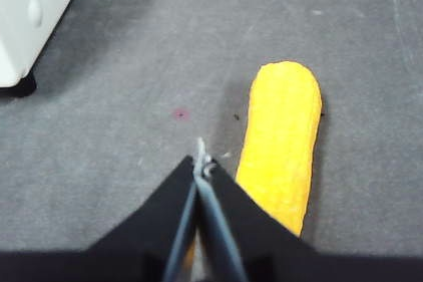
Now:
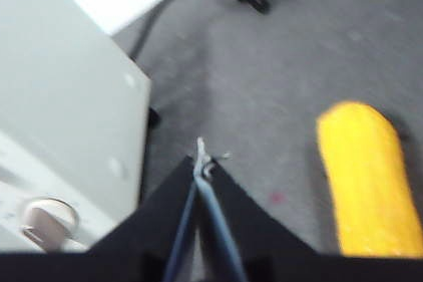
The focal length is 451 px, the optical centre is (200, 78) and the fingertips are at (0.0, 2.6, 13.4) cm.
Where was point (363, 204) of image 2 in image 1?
[273, 151]
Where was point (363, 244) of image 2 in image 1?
[259, 184]
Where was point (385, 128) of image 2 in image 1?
[318, 99]
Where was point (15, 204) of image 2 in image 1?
out of view
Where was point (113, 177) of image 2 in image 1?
[27, 18]
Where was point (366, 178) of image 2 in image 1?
[285, 131]
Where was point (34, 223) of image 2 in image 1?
out of view
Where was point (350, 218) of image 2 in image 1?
[255, 157]
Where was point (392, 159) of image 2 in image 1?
[312, 126]
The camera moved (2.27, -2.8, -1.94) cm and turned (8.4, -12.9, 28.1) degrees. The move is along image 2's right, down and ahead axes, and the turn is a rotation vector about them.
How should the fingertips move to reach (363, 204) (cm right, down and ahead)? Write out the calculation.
Match in image 1: (273, 151)
Lens distortion: small
Without the rotation = (273, 151) rotated by (-8.4, 12.9, -28.1) degrees = (429, 152)
Disparity in x = 429 - 363 = 66 px
Pixels from centre = 429 - 200 = 229 px
Depth = (focal length * move right - pixels from centre * move ahead) / disparity = (451 * 2.27 - 229 * (-1.94)) / 66 = (1023.77 - (-444.26)) / 66 = 1468.03 / 66 = 22.2 cm
Right of the camera = (x - centre x) * depth / focal length = (363 - 200) * 22.2 / 451 = 8.0 cm
Down from the camera = (y - centre y) * depth / focal length = (204 - 78) * 22.2 / 451 = 6.2 cm
Offset = (right, down, depth) - fingertips = (8.0, 6.2, 22.2) - (0.0, 2.6, 13.4) = (8.0, 3.6, 8.8) cm
Would the fingertips close on that exact spot? no
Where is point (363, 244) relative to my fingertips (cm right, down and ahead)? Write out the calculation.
Match in image 1: (259, 184)
Lens distortion: small
Without the rotation = (259, 184) rotated by (-8.4, 12.9, -28.1) degrees = (435, 192)
Disparity in x = 435 - 363 = 72 px
Pixels from centre = 435 - 200 = 235 px
Depth = (focal length * move right - pixels from centre * move ahead) / disparity = (451 * 2.27 - 235 * (-1.94)) / 72 = (1023.77 - (-455.9)) / 72 = 1479.67 / 72 = 20.6 cm
Right of the camera = (x - centre x) * depth / focal length = (363 - 200) * 20.6 / 451 = 7.4 cm
Down from the camera = (y - centre y) * depth / focal length = (244 - 78) * 20.6 / 451 = 7.6 cm
Offset = (right, down, depth) - fingertips = (7.4, 7.6, 20.6) - (0.0, 2.6, 13.4) = (7.4, 5.0, 7.2) cm
Would the fingertips close on that exact spot? no
